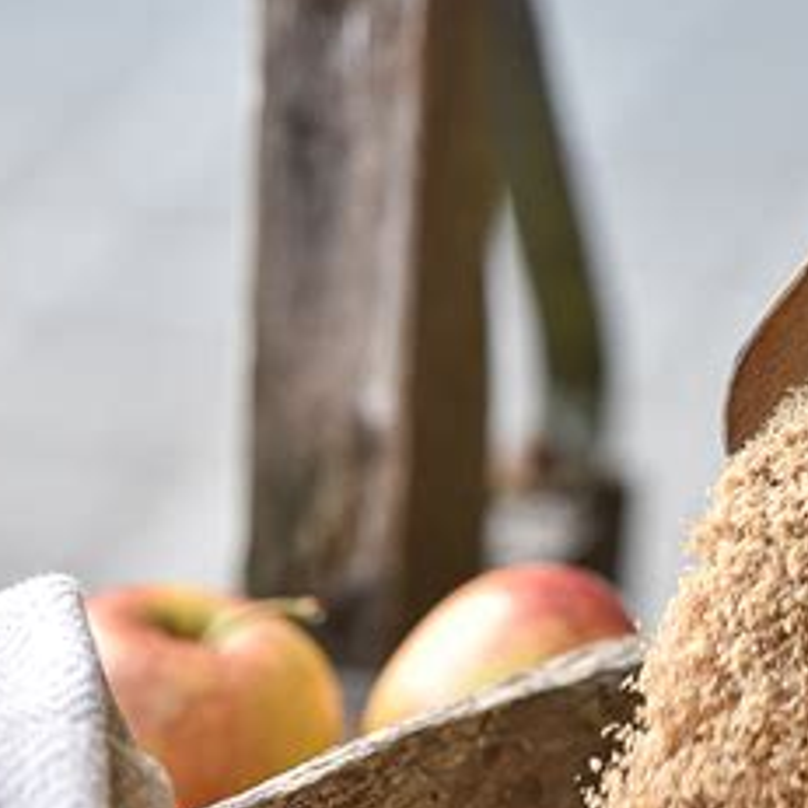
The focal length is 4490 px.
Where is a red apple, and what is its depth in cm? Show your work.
Position in the image: (494, 638)
Opposite edges: (362, 715), (606, 582)
Size in pixels = √((606 - 362)² + (715 - 582)²) = 278 px
True size ≈ 7.3 cm
Depth = focal length · true size / size in pixels = 4490 · 7.3 / 278 = 117.9 cm
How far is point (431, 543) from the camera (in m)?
1.442
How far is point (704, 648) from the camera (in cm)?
99.7
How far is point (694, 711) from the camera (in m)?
0.996
